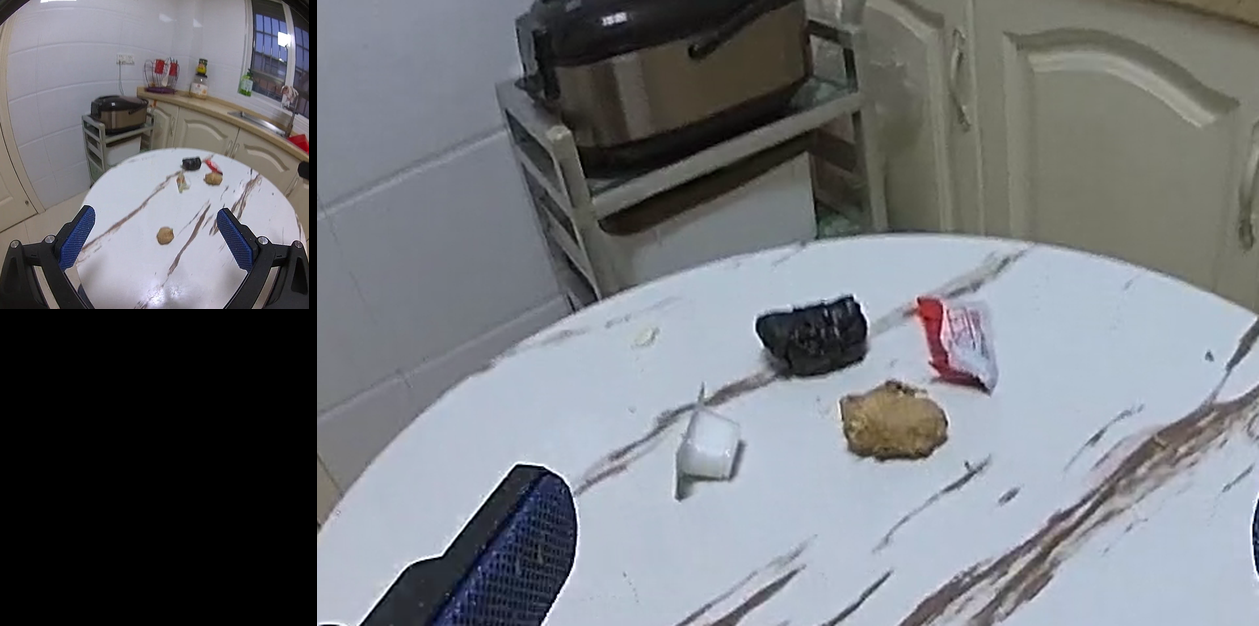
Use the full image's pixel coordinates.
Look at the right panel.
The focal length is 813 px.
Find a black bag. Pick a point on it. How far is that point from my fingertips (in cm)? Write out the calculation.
Where the fingertips would meet: at (916, 471), depth ≈ 12.9 cm
Black bag: at (815, 334), depth ≈ 41.9 cm
Ahead = object depth − fingertip depth = 41.9 − 12.9 = 29.0 cm
Right of the fingertips ≈ -5.0 cm
Down from the fingertips ≈ 0.9 cm
Total distance = √(ahead² + right² + down²) = √(29.0² + (-5.0)² + 0.9²) = 29.4 cm
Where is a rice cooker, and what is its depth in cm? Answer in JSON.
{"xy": [668, 52], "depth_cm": 90.0}
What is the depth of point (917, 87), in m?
1.151
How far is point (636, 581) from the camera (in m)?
0.319
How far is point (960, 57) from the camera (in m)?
1.055
